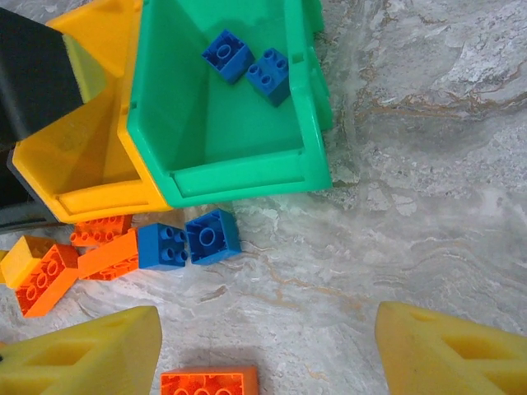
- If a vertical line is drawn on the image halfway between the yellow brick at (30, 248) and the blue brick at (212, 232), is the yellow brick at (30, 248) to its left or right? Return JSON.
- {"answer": "left"}
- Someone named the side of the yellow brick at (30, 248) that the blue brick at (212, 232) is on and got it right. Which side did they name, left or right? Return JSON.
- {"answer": "right"}
